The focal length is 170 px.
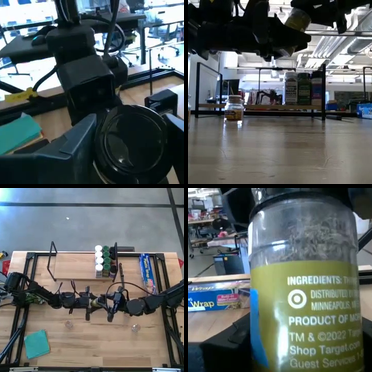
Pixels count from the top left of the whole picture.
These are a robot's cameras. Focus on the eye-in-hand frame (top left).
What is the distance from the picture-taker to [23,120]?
1.728ft

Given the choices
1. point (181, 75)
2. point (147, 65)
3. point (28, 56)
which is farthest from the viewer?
point (28, 56)

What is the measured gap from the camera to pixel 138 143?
85mm

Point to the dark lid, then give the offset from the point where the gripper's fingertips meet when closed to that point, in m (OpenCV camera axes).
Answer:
[128,135], offset (-0.006, 0.005, -0.019)

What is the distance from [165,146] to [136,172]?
0.020m

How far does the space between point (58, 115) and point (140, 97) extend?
0.277 metres

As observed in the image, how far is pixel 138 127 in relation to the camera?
0.288 ft

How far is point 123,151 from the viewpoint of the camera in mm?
84

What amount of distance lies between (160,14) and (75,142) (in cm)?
268.8

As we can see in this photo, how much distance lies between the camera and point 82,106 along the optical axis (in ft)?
0.587

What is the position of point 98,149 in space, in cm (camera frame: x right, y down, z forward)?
(0.4, 3.0, 8.7)

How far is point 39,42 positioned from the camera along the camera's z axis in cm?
87.2

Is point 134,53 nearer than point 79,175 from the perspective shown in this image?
No

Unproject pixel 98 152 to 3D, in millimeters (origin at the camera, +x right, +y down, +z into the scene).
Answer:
(4, 32, 86)

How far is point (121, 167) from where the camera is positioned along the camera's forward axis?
0.081 metres

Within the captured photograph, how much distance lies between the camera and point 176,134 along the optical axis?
0.257 ft

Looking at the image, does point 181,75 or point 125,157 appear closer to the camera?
point 125,157

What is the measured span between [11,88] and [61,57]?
1.236 ft
